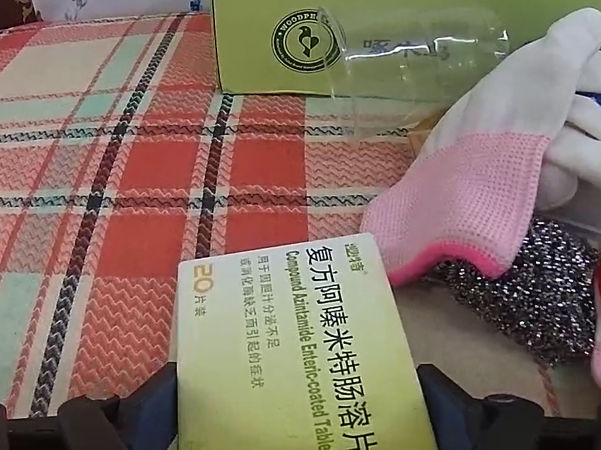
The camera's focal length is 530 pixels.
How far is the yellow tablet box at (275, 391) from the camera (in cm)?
13.2
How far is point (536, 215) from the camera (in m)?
0.164
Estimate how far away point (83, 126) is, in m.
0.251
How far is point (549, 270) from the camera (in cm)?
15.4
